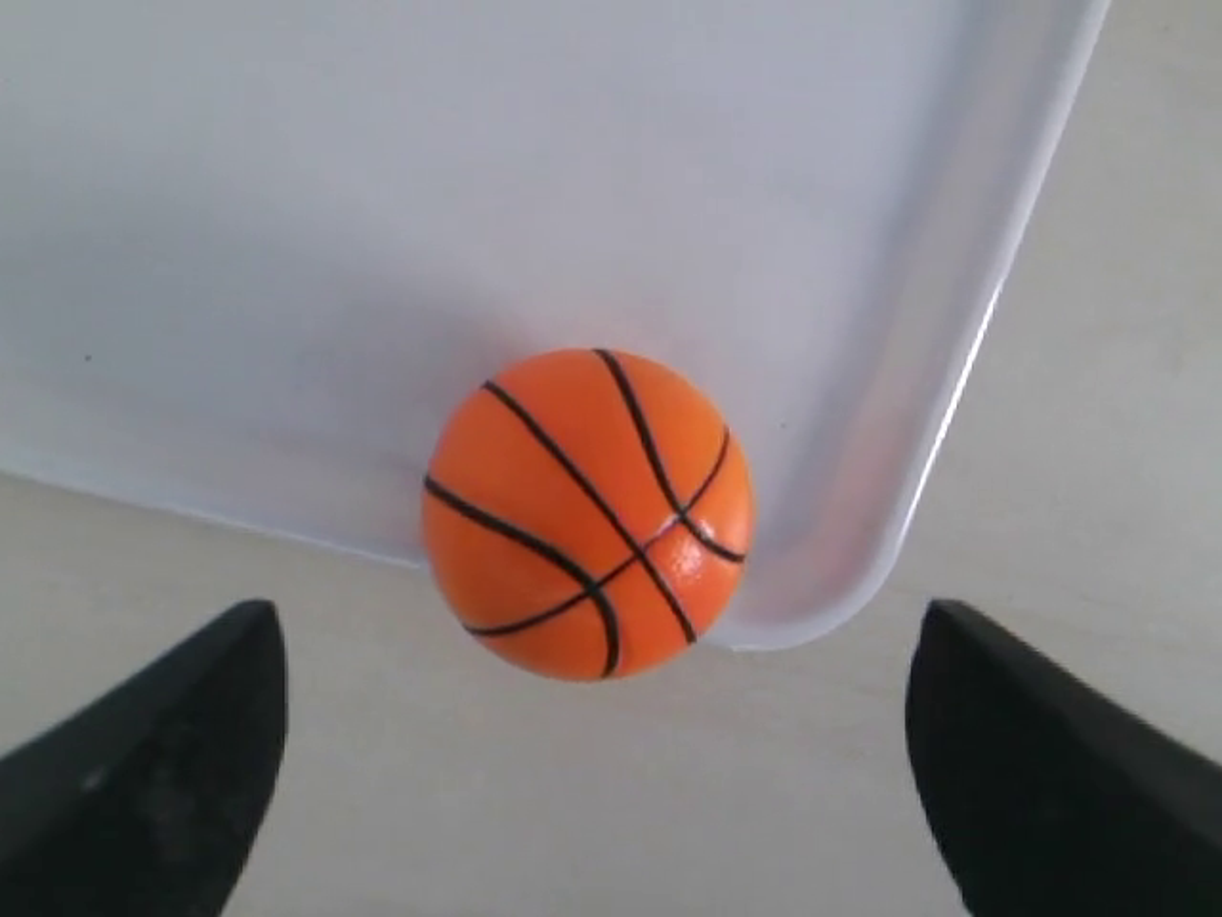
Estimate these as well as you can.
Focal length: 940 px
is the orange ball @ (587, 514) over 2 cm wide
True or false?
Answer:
true
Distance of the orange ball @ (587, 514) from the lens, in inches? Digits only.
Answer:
5.6
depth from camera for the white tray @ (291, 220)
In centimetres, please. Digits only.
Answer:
18.7
